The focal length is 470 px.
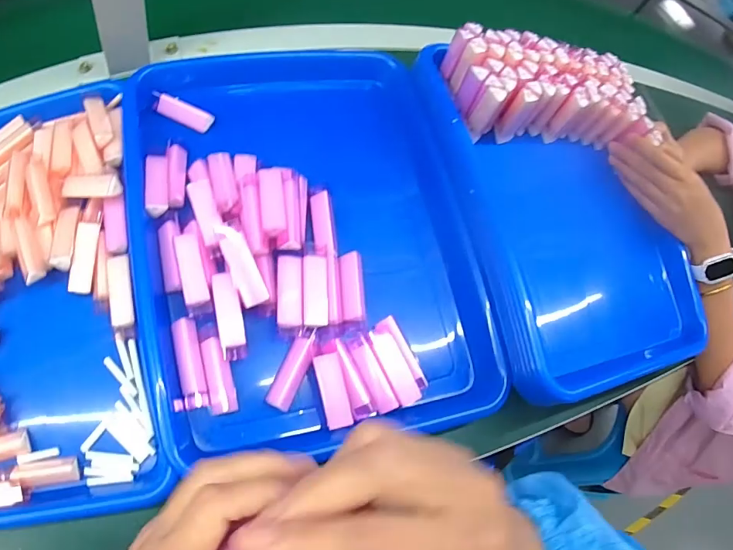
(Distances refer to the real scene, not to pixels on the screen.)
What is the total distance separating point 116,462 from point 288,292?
0.541 feet

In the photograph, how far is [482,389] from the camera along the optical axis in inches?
13.66

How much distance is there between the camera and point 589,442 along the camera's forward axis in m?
1.036

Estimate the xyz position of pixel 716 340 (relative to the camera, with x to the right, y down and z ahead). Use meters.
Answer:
(0.388, 0.051, 0.414)

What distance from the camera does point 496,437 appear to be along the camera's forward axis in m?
0.356

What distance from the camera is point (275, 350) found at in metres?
0.311

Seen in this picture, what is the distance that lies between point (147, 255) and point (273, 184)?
0.101 m

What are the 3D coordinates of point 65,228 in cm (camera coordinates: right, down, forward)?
(-21.0, -4.2, 28.5)

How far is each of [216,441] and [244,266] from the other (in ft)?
0.383

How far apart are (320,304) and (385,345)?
0.053m

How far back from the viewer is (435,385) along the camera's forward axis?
1.127 feet

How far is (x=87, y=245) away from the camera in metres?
0.287

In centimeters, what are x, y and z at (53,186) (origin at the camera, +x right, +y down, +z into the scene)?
(-22.9, -7.7, 29.3)

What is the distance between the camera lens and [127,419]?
0.272 m

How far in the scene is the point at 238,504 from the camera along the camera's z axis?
0.556ft

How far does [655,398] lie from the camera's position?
69.3 cm
